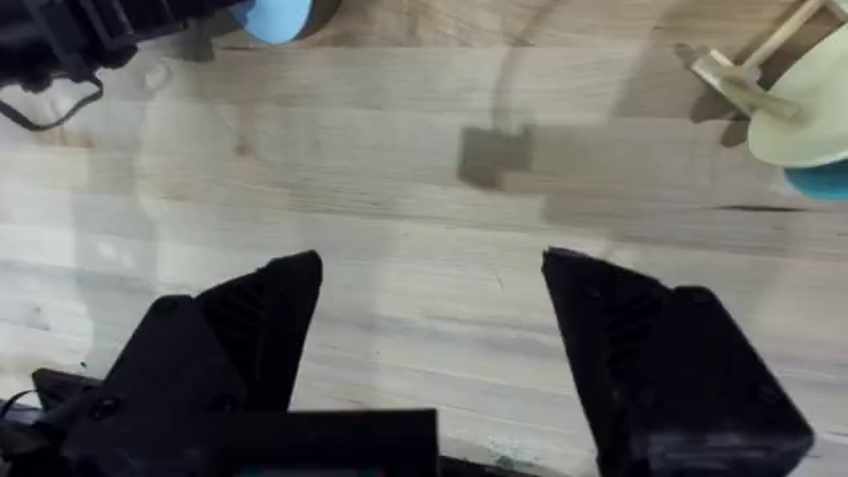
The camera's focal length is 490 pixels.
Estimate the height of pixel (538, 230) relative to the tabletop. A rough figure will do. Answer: 0 cm
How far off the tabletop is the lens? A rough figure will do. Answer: 36 cm
